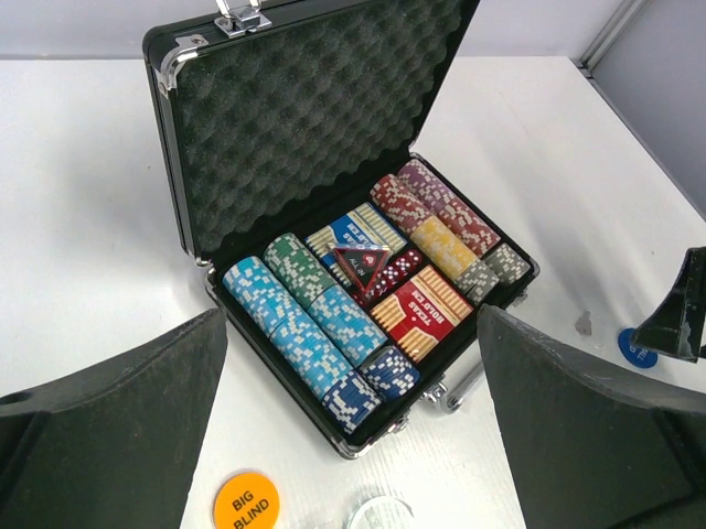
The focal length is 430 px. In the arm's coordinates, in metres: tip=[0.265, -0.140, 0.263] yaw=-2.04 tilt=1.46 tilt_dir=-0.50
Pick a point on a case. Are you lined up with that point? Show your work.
Case: pixel (290, 104)
Spot straight below the gripper: (285, 449)
Error right in the picture ≈ -0.030 m
Error up in the picture ≈ 0.210 m
Picture right, in the arm's axes = (cos(yaw), sin(yaw)) = (cos(-2.04), sin(-2.04)) = (-0.452, -0.892)
Picture up, in the arm's axes = (-sin(yaw), cos(yaw)) = (0.892, -0.452)
Move = error right * picture right + error up * picture up = -0.030 * (-0.452, -0.892) + 0.210 * (0.892, -0.452) = (0.201, -0.068) m
New position = tip + move = (0.265, -0.140) + (0.201, -0.068) = (0.466, -0.208) m
Length of the move = sqrt(0.201^2 + (-0.068)^2) = 0.212 m
Lined up (within 0.02 m)? 0.212 >= 0.02, so no
